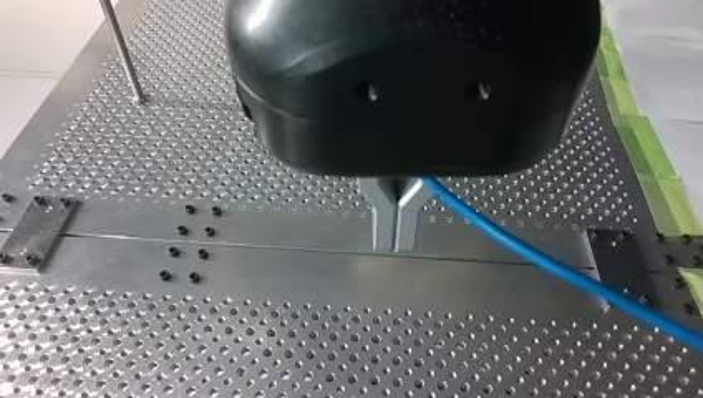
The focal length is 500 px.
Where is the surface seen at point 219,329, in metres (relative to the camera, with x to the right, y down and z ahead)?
(-0.131, 0.109, 0.481)

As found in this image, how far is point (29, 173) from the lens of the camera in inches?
23.95

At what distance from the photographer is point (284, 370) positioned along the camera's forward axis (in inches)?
17.94

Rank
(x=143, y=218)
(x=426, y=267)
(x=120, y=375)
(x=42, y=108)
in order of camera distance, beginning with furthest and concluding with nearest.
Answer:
(x=42, y=108) > (x=143, y=218) > (x=426, y=267) > (x=120, y=375)

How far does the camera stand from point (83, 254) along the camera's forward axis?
0.533 m

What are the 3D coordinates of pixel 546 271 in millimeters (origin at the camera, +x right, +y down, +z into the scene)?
(199, 59, 531)

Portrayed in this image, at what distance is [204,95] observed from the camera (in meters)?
0.714

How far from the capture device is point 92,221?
1.843 feet

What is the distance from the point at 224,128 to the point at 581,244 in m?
0.461

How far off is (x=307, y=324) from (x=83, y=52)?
59.1cm

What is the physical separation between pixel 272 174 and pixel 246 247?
0.368 ft

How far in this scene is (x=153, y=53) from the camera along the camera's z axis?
30.67 inches

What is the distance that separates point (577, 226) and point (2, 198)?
2.157 feet

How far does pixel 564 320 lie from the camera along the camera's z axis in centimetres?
49.3

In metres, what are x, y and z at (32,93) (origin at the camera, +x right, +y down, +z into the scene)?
(-1.142, -0.426, 1.773)

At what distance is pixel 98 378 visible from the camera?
0.448 m

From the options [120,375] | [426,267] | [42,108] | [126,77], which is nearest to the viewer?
[120,375]

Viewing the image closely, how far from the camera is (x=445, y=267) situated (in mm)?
532

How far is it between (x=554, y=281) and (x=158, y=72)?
2.012 ft

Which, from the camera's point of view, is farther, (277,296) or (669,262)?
(669,262)

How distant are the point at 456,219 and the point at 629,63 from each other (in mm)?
446

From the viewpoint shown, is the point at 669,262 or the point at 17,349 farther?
the point at 669,262

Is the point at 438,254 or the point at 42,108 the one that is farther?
the point at 42,108
